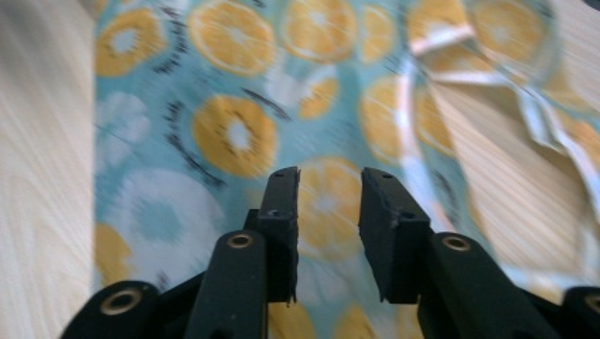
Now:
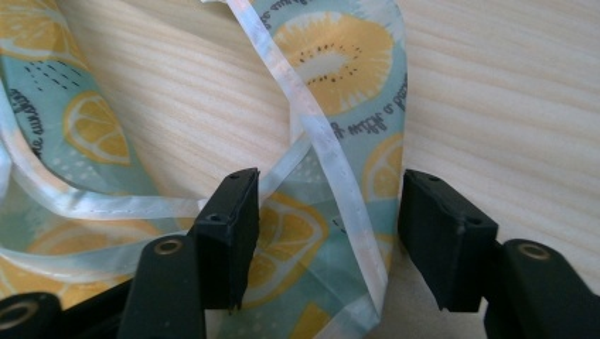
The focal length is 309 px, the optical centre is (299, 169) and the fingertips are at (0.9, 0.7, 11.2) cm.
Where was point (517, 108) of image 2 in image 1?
out of view
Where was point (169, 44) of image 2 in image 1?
[482, 149]
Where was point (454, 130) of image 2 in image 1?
out of view
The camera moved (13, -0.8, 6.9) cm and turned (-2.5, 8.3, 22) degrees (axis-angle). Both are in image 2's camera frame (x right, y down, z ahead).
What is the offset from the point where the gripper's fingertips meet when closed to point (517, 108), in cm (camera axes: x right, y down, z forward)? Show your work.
Same point in image 1: out of view, so can't triangulate
Estimated depth ≈ 12.4 cm
Right of the camera = (x - centre x) · depth / focal length = (517 - 299) · 12.4 / 309 = 8.7 cm
Down from the camera = (y - centre y) · depth / focal length = (108 - 169) · 12.4 / 309 = -2.4 cm
From the fingertips = (right, down, depth) - fingertips = (8.7, -2.4, 12.4) - (0.9, 0.7, 11.2) = (7.8, -3.1, 1.2) cm
Is that point where the fingertips would close? no
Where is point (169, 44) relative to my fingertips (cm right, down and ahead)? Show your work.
Same point in image 1: (482, 149)
Lens distortion: small
Without the rotation = (482, 149) rotated by (2.5, -8.3, -22) degrees = (407, 82)
Shift in x = 407 - 169 = 238 px
Pixels from centre = 407 - 299 = 108 px
Depth = (focal length · move right - pixels from centre · move ahead) / shift = (309 · 13 - 108 · 6.9) / 238 = (4017 - 745.2) / 238 = 3271.8 / 238 = 13.7 cm
Right of the camera = (x - centre x) · depth / focal length = (169 - 299) · 13.7 / 309 = -5.8 cm
Down from the camera = (y - centre y) · depth / focal length = (44 - 169) · 13.7 / 309 = -5.5 cm
From the fingertips = (right, down, depth) - fingertips = (-5.8, -5.5, 13.7) - (0.9, 0.7, 11.2) = (-6.7, -6.2, 2.5) cm
Is that point where the fingertips would close? no
